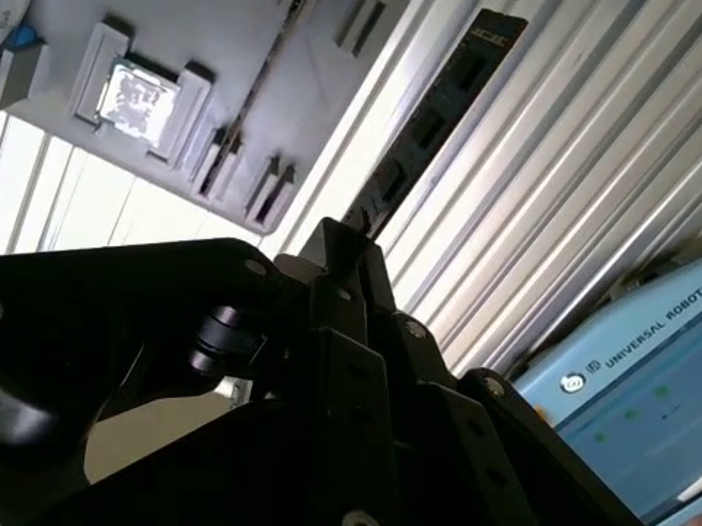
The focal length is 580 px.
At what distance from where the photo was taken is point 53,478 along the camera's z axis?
67 mm

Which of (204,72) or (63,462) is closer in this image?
(63,462)

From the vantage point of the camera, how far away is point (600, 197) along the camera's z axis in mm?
375

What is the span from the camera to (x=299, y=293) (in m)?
0.116

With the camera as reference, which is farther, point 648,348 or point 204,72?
point 648,348

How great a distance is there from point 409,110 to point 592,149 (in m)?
0.115

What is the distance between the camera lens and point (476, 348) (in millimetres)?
423

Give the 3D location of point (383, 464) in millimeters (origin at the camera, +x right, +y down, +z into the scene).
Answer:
(4, 26, 74)

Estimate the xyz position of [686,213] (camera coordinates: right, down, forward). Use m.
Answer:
(0.218, -0.032, 0.387)

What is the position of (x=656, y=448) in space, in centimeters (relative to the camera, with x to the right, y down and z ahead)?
(23.2, 14.1, 44.7)

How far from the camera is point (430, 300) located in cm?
40.1

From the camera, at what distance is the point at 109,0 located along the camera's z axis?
29.3 cm

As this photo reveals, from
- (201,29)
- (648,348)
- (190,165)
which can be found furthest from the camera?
(648,348)

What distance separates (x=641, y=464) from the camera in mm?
453

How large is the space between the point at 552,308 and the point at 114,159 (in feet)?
1.000

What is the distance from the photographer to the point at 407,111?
338mm

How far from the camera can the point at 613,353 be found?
391 millimetres

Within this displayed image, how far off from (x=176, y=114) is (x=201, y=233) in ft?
0.265

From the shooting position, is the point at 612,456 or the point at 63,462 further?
the point at 612,456

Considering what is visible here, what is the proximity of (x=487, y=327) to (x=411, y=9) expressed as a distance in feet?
0.715

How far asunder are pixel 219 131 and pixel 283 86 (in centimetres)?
4.4

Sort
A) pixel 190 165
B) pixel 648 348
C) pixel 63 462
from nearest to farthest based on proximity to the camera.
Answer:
pixel 63 462, pixel 190 165, pixel 648 348

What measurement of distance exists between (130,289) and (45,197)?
0.302 meters
